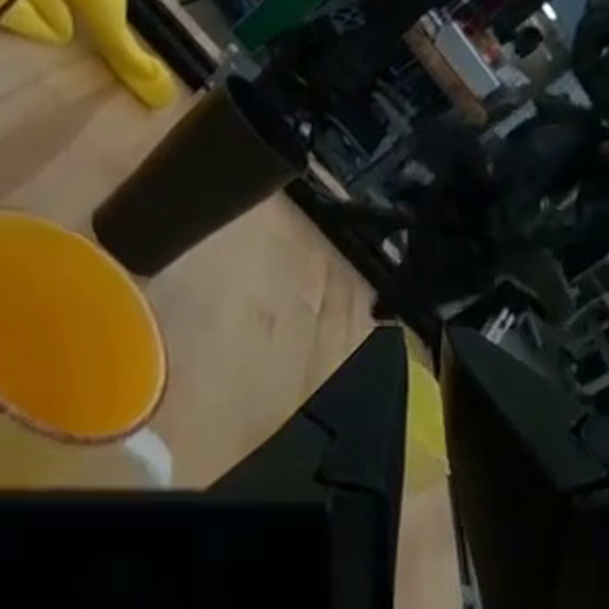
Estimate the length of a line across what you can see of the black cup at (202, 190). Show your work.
Real size: about 6.3 cm
Endpoints: (165, 138), (225, 223)
Apparent size = sqrt((225 - 165)^2 + (223 - 138)^2) = 104 px
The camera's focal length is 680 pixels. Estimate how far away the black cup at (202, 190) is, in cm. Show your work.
Distance = focal length * real size / apparent size = 680 * 6.3 / 104 = 41.2 cm
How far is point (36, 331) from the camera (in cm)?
24.2
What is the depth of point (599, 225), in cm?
44.7
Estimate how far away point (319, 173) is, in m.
0.820
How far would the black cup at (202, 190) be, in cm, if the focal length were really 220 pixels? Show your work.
Distance = focal length * real size / apparent size = 220 * 6.3 / 104 = 13.3 cm
